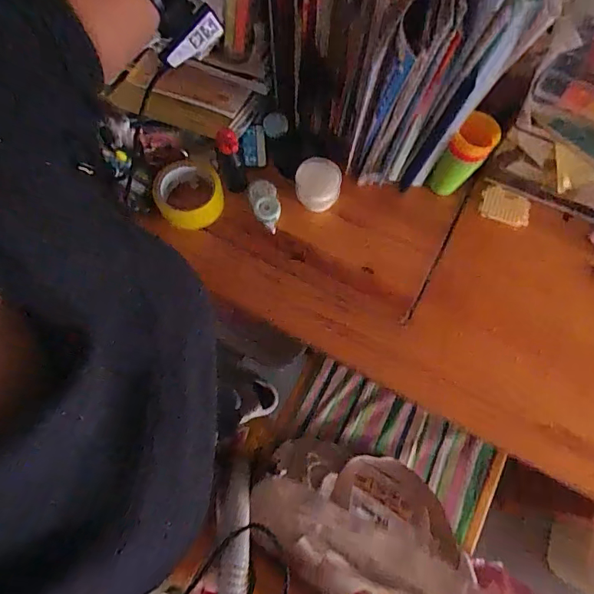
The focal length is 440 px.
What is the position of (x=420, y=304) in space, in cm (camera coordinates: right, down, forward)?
(17.9, 1.1, 63.1)

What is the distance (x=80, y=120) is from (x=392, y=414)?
684 millimetres

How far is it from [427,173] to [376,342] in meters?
0.274

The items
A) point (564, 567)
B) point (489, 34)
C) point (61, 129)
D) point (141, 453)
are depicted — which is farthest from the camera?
point (564, 567)

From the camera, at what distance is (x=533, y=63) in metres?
0.522

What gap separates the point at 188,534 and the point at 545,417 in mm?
498

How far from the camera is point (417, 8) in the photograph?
453 mm

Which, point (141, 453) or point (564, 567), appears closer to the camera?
point (141, 453)

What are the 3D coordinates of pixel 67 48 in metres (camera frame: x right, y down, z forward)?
(-0.190, -0.206, 0.361)

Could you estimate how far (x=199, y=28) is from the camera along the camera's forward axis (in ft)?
1.365

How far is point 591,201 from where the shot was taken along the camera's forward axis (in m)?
0.632

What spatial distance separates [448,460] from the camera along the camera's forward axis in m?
0.796

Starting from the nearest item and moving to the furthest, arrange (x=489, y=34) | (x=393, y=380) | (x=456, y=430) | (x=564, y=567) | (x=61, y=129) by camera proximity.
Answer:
1. (x=61, y=129)
2. (x=489, y=34)
3. (x=393, y=380)
4. (x=456, y=430)
5. (x=564, y=567)

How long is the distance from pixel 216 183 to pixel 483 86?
368 millimetres

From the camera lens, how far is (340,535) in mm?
557

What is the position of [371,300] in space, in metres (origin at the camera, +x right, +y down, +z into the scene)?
(0.109, 0.005, 0.633)

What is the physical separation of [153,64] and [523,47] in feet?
1.680

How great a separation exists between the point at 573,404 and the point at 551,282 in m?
0.178

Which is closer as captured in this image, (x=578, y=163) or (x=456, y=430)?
(x=578, y=163)

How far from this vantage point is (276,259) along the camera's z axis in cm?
65.2

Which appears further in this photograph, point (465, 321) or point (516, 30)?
point (465, 321)

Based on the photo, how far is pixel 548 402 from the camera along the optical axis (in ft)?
1.948

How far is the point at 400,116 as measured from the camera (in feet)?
1.824
